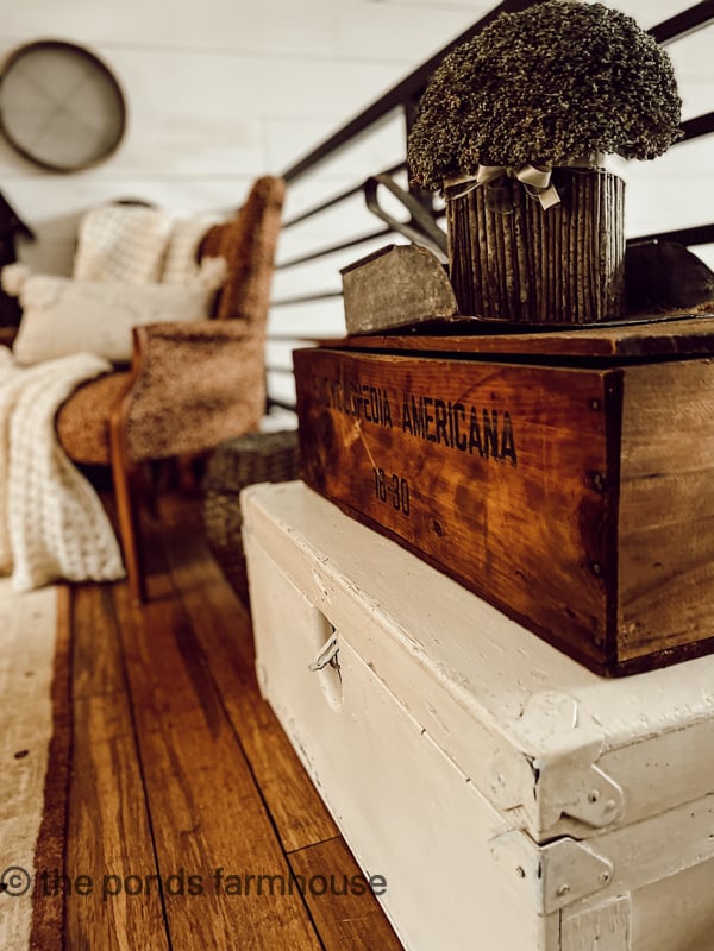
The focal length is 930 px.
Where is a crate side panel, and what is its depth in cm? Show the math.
Position in the image: (474, 476)
Opposite edges: (298, 352), (614, 573)
Size in pixels = √((614 − 298)² + (573 − 352)²) = 386 px
True size ≈ 36.0 cm
Distance = focal length × true size / size in pixels = 930 × 36.0 / 386 = 86.7 cm
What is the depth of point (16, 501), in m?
1.855
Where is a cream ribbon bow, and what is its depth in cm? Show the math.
Position in the image: (520, 172)
Opposite edges: (448, 178), (555, 187)
Size in pixels = √((555 − 448)² + (187 − 178)²) = 107 px
True size ≈ 10.6 cm
Distance = focal length × true size / size in pixels = 930 × 10.6 / 107 = 92.1 cm
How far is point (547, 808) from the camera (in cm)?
72.7
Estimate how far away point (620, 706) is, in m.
0.756
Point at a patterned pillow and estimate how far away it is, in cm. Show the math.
Position in the image: (104, 313)
Opposite edges: (18, 332), (218, 287)
Size in pixels = √((218 − 18)² + (332 − 287)²) = 205 px
True size ≈ 46.7 cm
Distance = focal length × true size / size in pixels = 930 × 46.7 / 205 = 211.9 cm
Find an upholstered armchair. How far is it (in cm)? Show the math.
Position in the image: (185, 373)
Opposite edges: (131, 594), (281, 181)
Size in pixels = √((281 − 131)² + (594 − 181)²) = 439 px
True size ≈ 87.2 cm
Distance = focal length × true size / size in pixels = 930 × 87.2 / 439 = 184.7 cm
